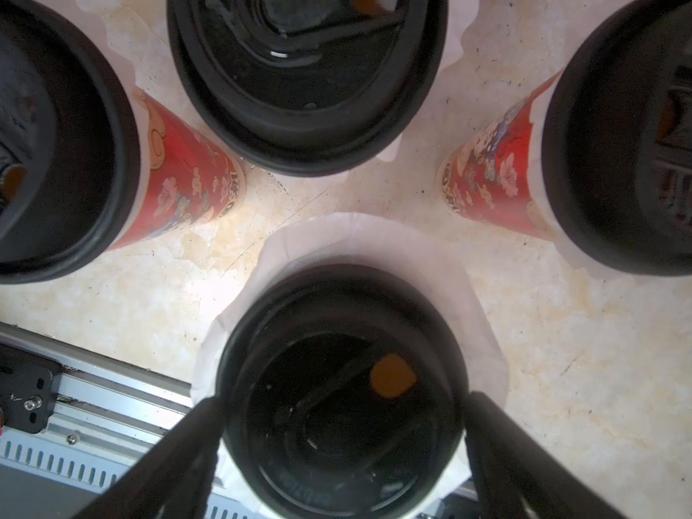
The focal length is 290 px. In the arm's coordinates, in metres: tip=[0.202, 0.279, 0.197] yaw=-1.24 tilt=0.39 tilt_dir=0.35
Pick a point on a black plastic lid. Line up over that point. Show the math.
Black plastic lid: at (341, 447)
Spot straight below the gripper: (342, 420)
Offset right in the picture ≈ 0.001 m
Offset up in the picture ≈ -0.008 m
Picture right, in the arm's axes = (cos(yaw), sin(yaw)) = (cos(-1.24), sin(-1.24)) = (0.325, -0.946)
Picture up, in the arm's axes = (-sin(yaw), cos(yaw)) = (0.946, 0.325)
Move = offset right × picture right + offset up × picture up = 0.001 × (0.325, -0.946) + (-0.008) × (0.946, 0.325) = (-0.007, -0.004) m
Goal = tip + move = (0.202, 0.279) + (-0.007, -0.004) = (0.195, 0.275) m
Distance to move = √((-0.007)² + (-0.004)²) = 0.008 m
Lined up already (within 0.02 m)? 0.008 < 0.02, so yes
